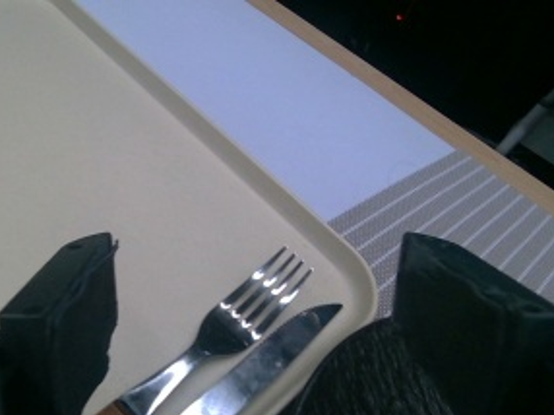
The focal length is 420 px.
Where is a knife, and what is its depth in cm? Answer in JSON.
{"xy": [208, 414], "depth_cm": 16.1}
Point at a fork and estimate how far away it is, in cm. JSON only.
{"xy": [243, 315], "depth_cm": 19.6}
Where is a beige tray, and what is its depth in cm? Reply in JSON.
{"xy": [2, 142], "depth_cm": 23.2}
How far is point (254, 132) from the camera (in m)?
0.30
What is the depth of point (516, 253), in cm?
29.2
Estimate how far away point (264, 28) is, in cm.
43.7
